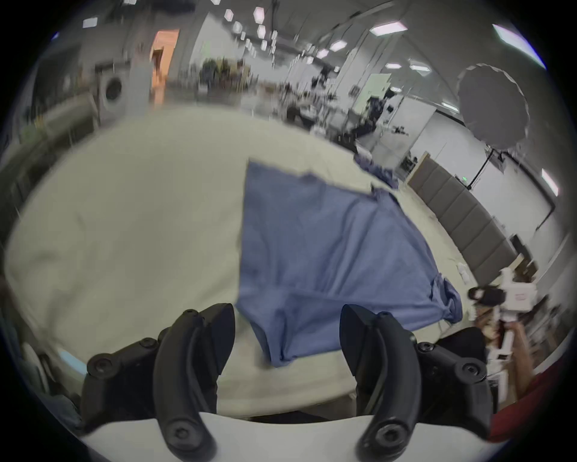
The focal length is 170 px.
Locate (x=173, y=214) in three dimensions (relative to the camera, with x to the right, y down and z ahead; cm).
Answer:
(-18.2, -2.8, 23.2)

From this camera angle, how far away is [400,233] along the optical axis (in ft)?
1.498

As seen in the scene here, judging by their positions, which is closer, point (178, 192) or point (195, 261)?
point (195, 261)

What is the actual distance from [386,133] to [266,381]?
4025 mm

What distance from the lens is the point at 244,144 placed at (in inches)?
19.80

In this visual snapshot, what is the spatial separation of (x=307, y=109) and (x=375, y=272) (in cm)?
450.9

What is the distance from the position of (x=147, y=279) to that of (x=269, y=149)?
0.531 metres

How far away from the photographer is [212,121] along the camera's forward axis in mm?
581

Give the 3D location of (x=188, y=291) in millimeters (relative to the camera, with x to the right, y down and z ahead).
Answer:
(-118, 71, 172)

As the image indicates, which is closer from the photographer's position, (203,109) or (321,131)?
(203,109)

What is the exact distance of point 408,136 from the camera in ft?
7.325

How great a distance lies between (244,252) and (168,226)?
0.123 metres

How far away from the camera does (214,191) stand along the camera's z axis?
0.301 meters

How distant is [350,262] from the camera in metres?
0.305

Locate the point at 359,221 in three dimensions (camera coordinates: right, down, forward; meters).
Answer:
(0.180, -0.026, 0.411)

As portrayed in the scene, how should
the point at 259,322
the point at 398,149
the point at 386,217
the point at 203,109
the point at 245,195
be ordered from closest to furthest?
the point at 259,322 < the point at 245,195 < the point at 386,217 < the point at 203,109 < the point at 398,149

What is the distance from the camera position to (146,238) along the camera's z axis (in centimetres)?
18.6

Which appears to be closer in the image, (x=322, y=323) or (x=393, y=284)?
(x=322, y=323)

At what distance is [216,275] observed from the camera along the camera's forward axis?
7.90 inches

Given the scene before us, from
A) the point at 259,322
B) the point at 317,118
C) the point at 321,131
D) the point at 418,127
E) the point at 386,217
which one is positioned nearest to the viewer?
the point at 259,322

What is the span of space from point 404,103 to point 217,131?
3.824 meters

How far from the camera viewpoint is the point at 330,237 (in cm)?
33.2

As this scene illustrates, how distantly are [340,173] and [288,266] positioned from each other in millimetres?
531
